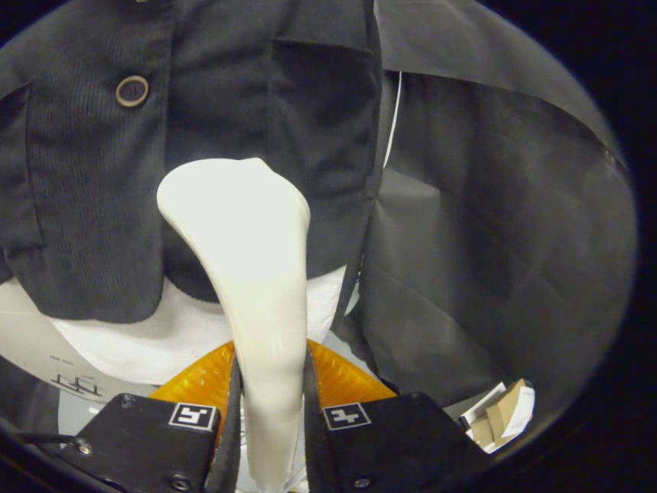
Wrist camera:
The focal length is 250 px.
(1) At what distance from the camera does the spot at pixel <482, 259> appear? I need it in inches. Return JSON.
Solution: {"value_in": 24.4}
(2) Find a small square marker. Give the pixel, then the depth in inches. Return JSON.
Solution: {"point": [193, 416], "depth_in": 2.0}
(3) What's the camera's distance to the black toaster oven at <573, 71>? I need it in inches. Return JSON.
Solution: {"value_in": null}
